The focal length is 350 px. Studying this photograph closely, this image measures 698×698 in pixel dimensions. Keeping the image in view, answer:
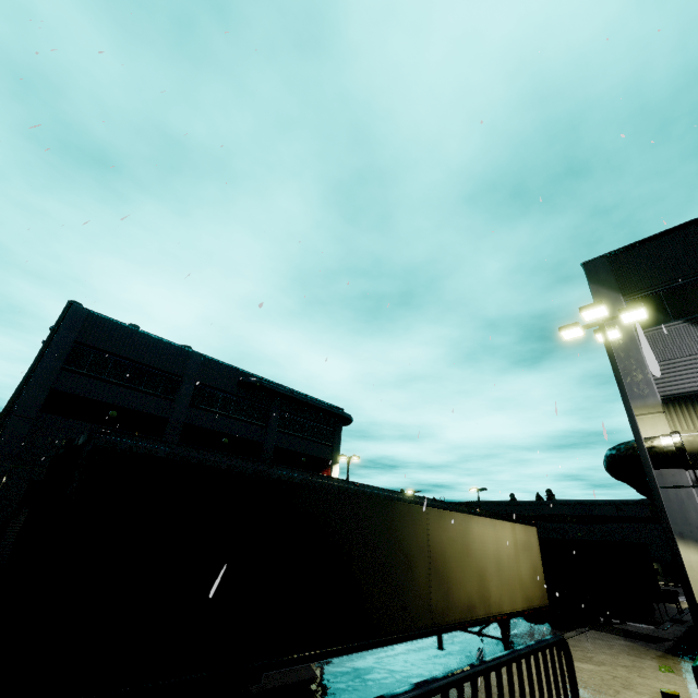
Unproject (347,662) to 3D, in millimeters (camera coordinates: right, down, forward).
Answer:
(-45, 8584, 9555)

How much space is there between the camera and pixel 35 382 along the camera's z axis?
20.2 metres

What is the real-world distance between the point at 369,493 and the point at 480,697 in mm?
4708

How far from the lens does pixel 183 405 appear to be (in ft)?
84.9

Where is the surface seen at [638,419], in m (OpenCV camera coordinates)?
(10.72, 2.60, 12.92)

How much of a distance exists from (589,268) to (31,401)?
99.4 ft

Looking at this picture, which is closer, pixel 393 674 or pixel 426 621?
pixel 426 621

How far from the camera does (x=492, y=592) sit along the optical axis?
10.1 metres

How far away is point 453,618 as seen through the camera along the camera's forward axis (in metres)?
8.47

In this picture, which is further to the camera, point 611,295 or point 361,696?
point 611,295

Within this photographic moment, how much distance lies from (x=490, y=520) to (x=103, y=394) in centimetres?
2359

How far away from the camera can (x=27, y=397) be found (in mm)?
19812

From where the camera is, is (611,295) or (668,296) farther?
(611,295)

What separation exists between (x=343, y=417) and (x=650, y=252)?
27324 mm

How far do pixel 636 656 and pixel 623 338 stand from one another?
35.8 ft

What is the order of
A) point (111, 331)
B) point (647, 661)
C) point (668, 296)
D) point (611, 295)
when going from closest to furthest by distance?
point (647, 661), point (668, 296), point (611, 295), point (111, 331)

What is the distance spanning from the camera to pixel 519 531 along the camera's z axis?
12.5 metres

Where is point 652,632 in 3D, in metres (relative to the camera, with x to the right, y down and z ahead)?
(13.20, 12.30, 15.17)

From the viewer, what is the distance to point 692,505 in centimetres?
1116

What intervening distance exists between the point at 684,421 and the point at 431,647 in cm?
1161

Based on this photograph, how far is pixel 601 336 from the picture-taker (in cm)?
1254

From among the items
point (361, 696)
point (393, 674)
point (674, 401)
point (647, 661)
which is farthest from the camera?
point (674, 401)

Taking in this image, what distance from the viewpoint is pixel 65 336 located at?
21922 millimetres
